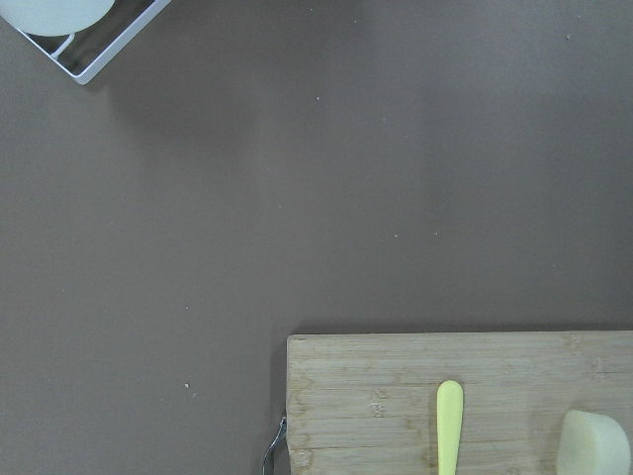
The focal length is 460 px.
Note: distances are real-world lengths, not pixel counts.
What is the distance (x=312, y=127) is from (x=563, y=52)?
0.826ft

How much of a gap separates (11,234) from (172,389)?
0.560 feet

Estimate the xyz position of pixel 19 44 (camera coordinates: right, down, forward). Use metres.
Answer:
(-0.234, -0.154, 0.360)

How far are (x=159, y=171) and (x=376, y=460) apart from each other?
0.938 feet

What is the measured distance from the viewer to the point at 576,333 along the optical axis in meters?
0.39

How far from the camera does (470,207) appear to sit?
0.41 meters

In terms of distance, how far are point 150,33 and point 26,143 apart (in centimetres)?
13.2

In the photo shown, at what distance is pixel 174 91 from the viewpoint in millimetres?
375

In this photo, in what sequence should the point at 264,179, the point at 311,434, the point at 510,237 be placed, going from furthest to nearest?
the point at 510,237 > the point at 264,179 > the point at 311,434

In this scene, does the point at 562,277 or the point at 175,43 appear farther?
the point at 562,277

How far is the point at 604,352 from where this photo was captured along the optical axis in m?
0.40

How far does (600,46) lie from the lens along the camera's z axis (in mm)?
437

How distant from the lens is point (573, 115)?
1.402ft

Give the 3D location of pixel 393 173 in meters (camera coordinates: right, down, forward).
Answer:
(0.066, -0.057, 0.398)

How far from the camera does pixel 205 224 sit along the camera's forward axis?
1.218 ft

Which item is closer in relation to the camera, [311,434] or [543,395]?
[311,434]

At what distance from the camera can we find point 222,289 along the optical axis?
0.37m

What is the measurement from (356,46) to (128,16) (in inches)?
7.47

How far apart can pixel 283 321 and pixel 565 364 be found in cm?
24.2

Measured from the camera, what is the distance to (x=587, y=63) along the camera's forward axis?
43.3 cm

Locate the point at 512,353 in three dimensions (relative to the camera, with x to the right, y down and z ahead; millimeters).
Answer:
(163, 95, 383)

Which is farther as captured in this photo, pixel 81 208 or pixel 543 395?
pixel 543 395

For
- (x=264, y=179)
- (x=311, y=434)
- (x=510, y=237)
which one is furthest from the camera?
(x=510, y=237)
